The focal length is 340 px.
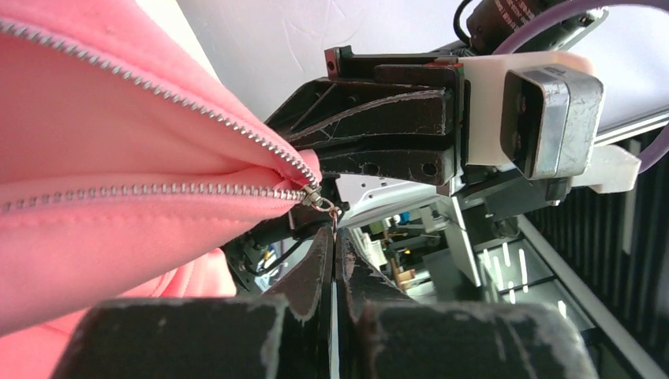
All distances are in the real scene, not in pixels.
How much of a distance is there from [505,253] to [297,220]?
430.6cm

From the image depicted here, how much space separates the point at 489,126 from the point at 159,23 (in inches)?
19.20

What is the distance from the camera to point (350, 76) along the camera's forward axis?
0.734 ft

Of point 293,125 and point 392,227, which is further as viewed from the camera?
point 392,227

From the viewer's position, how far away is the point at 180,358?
0.030 metres

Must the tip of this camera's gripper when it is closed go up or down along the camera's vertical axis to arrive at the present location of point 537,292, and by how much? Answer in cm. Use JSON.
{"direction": "down", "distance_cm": 110.5}

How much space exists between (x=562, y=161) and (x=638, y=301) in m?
3.752

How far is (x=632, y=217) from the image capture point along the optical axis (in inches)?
107.27

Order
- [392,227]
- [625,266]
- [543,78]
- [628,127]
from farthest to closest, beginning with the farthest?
[625,266]
[392,227]
[628,127]
[543,78]

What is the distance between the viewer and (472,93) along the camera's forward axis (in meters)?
0.179

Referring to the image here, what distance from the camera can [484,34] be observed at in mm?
217

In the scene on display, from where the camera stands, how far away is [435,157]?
0.179 m

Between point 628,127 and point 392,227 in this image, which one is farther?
point 392,227

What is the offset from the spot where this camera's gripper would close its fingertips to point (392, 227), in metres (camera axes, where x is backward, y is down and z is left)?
(-1.322, 0.141, -0.227)

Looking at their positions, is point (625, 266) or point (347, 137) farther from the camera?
point (625, 266)

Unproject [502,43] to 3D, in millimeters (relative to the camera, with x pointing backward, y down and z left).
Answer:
(-199, -86, -96)

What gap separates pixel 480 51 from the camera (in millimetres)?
223

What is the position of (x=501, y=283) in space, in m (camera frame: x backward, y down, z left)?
(-4.012, 1.101, -1.906)

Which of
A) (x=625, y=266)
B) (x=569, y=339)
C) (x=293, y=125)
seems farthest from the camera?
(x=625, y=266)

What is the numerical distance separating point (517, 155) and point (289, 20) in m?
0.609

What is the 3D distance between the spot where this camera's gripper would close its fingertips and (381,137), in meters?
0.067

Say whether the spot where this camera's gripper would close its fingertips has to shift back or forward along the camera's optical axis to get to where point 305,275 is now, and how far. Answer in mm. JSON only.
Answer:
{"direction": "back", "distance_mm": 58}

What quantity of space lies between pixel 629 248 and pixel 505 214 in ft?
8.945

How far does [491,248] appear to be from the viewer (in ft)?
14.162

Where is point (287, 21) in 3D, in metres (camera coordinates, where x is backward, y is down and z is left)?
(-0.654, -0.325, 0.101)

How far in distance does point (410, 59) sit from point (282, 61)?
556 millimetres

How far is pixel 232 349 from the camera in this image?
30mm
